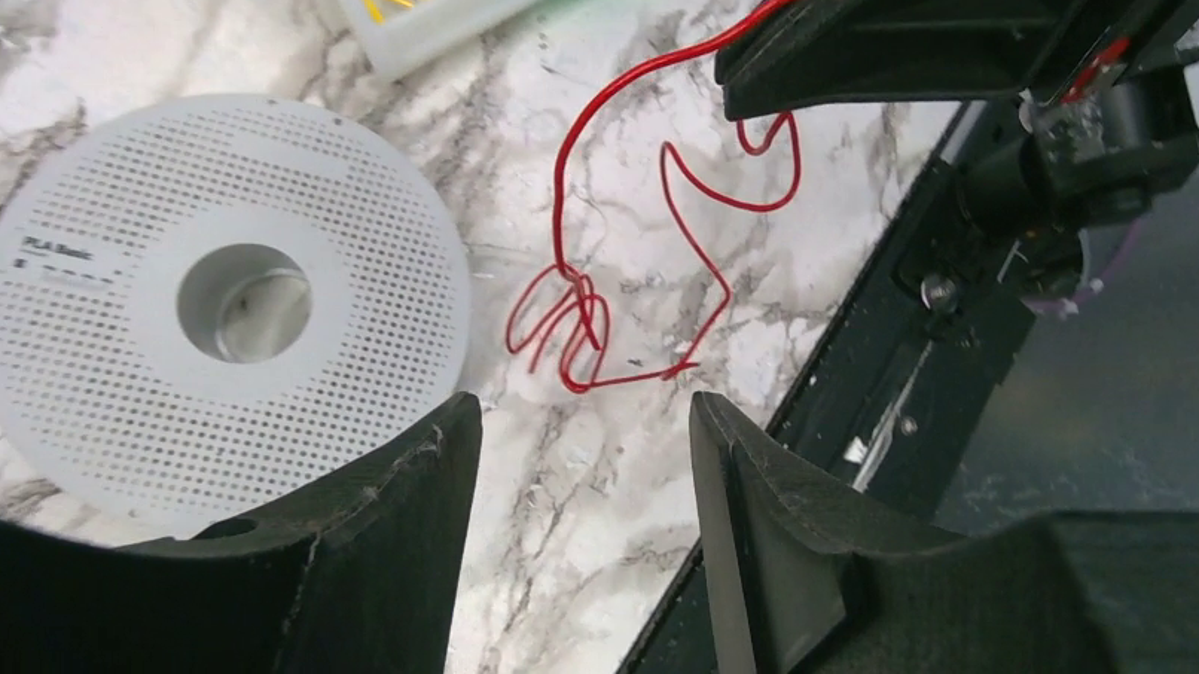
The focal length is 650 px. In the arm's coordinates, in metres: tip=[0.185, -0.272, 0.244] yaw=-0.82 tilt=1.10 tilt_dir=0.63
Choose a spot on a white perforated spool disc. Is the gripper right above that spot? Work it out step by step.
White perforated spool disc: at (226, 191)
Where the gripper would land: (507, 443)
Error right in the image ≈ -0.136 m
Error up in the image ≈ 0.109 m
Image right, in the arm's axes = (cos(yaw), sin(yaw)) = (cos(-0.82), sin(-0.82)) = (0.682, -0.731)
Image up, in the arm's axes = (-sin(yaw), cos(yaw)) = (0.731, 0.682)
Move = error right · image right + error up · image up = -0.136 · (0.682, -0.731) + 0.109 · (0.731, 0.682) = (-0.013, 0.174) m
Goal = tip + move = (0.185, -0.272) + (-0.013, 0.174) = (0.172, -0.098) m
Length of the move = √((-0.013)² + 0.174²) = 0.174 m
Lined up (within 0.02 m)? 0.174 ≥ 0.02, so no
